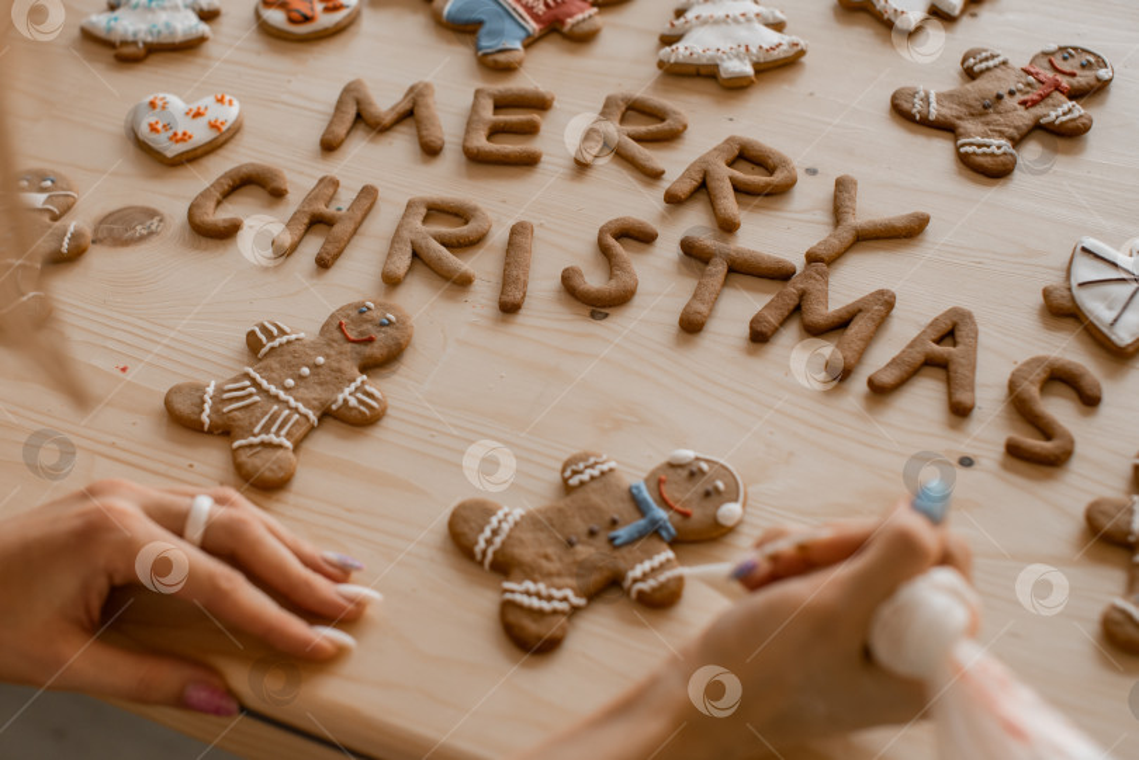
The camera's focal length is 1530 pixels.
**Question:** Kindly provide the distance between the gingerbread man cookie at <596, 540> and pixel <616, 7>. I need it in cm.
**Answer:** 39.1 centimetres

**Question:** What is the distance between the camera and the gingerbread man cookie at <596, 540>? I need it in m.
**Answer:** 0.660 metres

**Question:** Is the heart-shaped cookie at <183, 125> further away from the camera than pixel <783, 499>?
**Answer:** yes

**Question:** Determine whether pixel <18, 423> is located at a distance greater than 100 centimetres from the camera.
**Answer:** no

